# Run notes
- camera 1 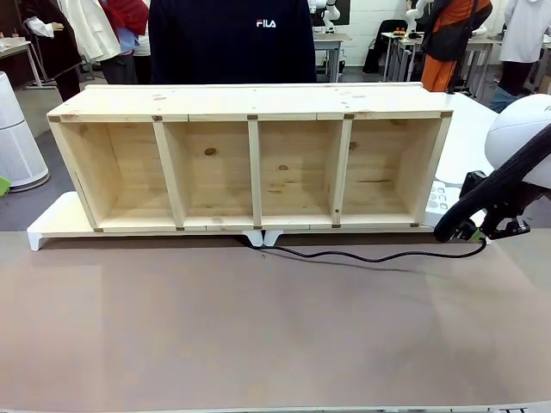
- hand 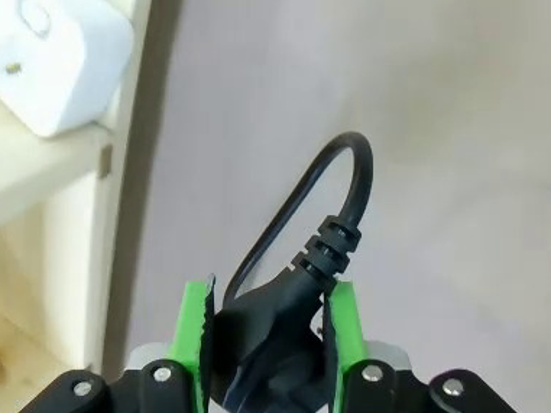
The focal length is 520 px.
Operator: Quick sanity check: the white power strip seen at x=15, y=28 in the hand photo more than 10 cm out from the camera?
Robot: Yep.
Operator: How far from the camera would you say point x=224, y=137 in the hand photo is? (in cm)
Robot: 32.2 cm.
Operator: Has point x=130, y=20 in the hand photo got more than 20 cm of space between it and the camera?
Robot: Yep.
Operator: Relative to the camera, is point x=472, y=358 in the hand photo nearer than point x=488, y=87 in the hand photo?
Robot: Nope.
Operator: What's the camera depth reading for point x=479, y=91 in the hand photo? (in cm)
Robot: 25.4 cm.
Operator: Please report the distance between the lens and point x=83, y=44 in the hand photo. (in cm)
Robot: 22.2 cm.
